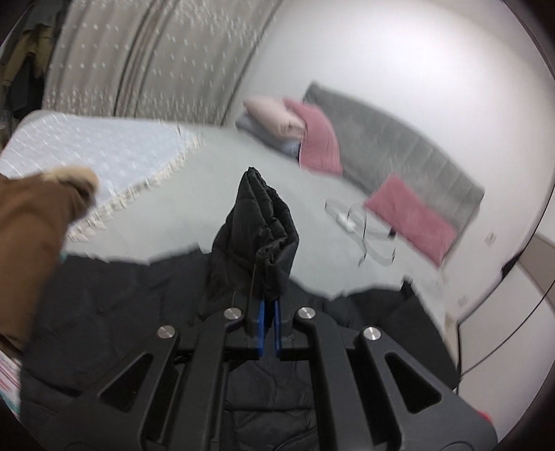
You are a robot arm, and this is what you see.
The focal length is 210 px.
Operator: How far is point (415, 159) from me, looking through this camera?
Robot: about 45.3 in
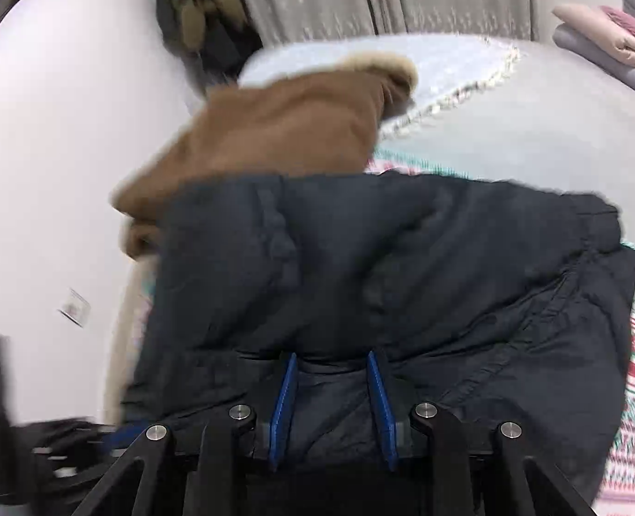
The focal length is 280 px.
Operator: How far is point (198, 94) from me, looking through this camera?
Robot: about 60.7 in
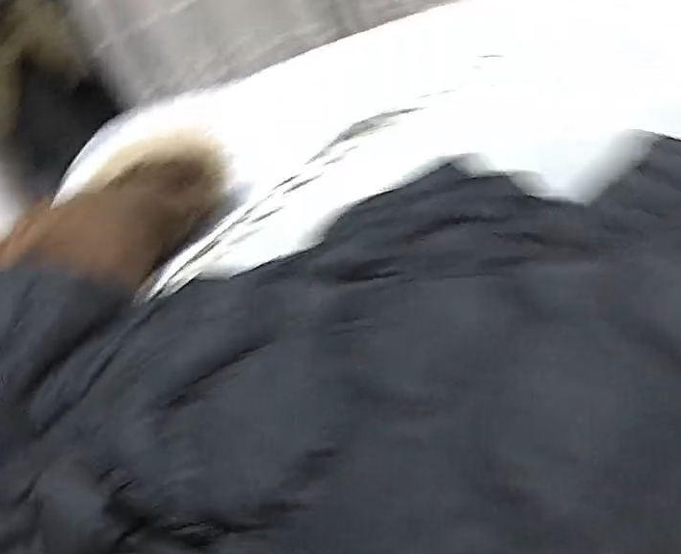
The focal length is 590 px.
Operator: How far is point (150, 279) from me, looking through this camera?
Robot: about 18.3 in
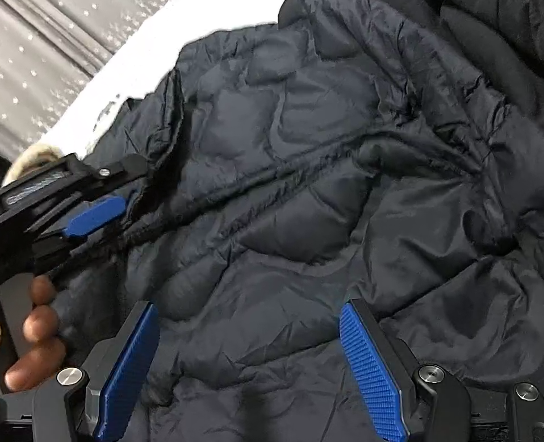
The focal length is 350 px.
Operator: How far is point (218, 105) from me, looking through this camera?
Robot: about 11.0 in
